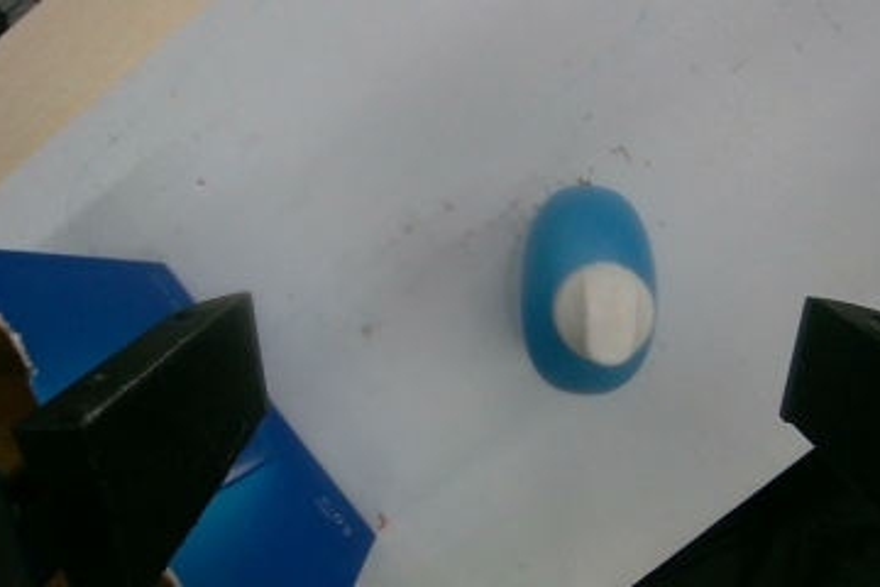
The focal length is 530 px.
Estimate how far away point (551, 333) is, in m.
0.192
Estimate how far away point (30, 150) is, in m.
0.385
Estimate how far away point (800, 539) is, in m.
0.460
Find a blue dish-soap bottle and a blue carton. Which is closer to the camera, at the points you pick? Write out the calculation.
Blue dish-soap bottle: pixel (590, 277), depth: about 17.7 cm
Blue carton: pixel (279, 534), depth: about 28.8 cm
Comparison: 17.7 < 28.8
Answer: blue dish-soap bottle
